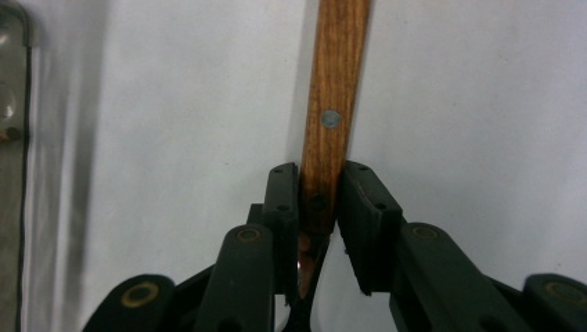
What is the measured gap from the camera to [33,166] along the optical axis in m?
0.112

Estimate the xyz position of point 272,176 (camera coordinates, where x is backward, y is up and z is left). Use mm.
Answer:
(-87, -3, 6)

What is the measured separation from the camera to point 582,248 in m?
0.104

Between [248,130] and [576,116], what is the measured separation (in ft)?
0.357

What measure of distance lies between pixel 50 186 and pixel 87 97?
0.038m

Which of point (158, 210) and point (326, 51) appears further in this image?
point (158, 210)

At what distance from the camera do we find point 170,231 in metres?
0.113

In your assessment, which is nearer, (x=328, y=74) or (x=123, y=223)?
(x=328, y=74)

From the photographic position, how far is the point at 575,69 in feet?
0.314

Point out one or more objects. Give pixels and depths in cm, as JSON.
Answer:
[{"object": "riveted wooden handle", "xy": [332, 104], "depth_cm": 8.1}]

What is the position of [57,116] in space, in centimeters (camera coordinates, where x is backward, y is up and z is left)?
(-10.9, 1.8, 8.6)

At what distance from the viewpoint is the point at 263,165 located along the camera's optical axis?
10.7 cm

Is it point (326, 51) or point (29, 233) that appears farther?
point (29, 233)

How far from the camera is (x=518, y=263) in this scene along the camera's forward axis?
0.106 m

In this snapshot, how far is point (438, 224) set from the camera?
106mm

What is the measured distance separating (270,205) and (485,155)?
0.077 metres

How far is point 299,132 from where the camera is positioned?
10.4 cm

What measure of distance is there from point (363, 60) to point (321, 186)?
45 millimetres
